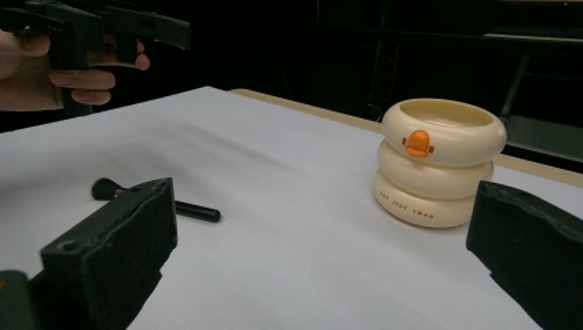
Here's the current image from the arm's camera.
What's the distance from my viewpoint to the point at (539, 74)? Tell me briefly.
In camera coordinates, the point at (539, 74) has a depth of 1309mm.

Depth estimate for the point at (553, 224), please. Tell me briefly.
The point at (553, 224) lies at roughly 63mm from the camera.

quick q: the point at (241, 205) farther from cam than the point at (72, 22)? Answer yes or no.
yes

Find the distance between the point at (366, 263) and the camera. Tell me briefly.
Relative to the camera, the point at (366, 263) sits at a depth of 239mm.

Estimate the camera's range to the point at (36, 40). Tell me briefly.
The point at (36, 40) lies at roughly 230mm from the camera.

Could you tell me how far apart the point at (72, 22) and the point at (553, 224) really are? Tell me briefly.
The estimated distance from the point at (553, 224) to the point at (72, 22) is 262mm.

At what distance from the camera does the point at (278, 101) appear? Tell me briefly.
Seen from the camera, the point at (278, 101) lies at a depth of 680mm.

